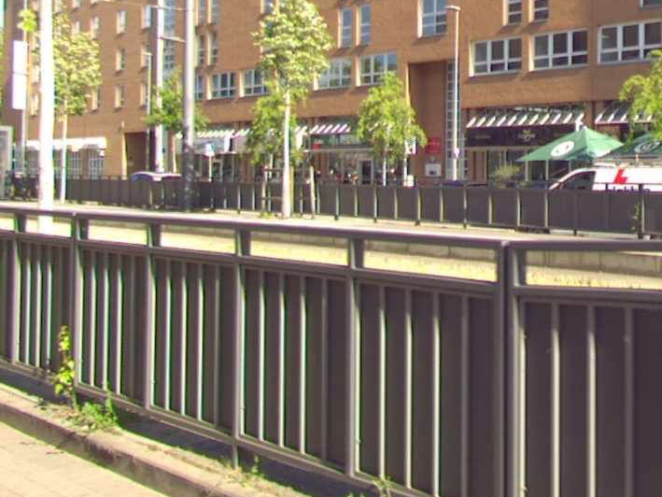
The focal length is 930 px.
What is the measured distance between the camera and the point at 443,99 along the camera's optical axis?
48555 mm

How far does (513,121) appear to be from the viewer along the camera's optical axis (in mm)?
43052

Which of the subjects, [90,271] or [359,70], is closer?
[90,271]

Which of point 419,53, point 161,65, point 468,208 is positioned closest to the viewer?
point 468,208

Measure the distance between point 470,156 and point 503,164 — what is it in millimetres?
2255

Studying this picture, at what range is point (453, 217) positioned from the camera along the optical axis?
62.0 ft

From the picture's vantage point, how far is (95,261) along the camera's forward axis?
54.4ft

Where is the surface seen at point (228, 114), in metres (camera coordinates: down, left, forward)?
(-8.49, 6.55, 62.31)

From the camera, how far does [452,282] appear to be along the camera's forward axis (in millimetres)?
12086

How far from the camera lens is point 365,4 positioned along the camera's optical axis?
51180 mm

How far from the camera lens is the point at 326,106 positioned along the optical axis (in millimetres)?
54252

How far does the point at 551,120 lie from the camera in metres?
41.0

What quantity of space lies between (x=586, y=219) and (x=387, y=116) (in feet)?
79.9

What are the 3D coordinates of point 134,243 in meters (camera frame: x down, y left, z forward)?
(-0.15, 3.79, 19.66)

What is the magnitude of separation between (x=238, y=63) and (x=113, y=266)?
4746cm

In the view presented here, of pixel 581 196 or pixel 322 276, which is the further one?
pixel 581 196

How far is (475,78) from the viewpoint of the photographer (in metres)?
45.2

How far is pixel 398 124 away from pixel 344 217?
62.8ft

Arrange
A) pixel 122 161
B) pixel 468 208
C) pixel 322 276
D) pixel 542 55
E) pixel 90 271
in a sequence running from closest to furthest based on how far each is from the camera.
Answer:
pixel 322 276
pixel 90 271
pixel 468 208
pixel 542 55
pixel 122 161

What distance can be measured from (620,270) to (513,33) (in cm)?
3221

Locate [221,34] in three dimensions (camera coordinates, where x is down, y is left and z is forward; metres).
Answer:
(-13.73, 7.08, 62.55)

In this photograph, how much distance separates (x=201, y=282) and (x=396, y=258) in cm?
414

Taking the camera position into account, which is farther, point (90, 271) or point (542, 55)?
point (542, 55)
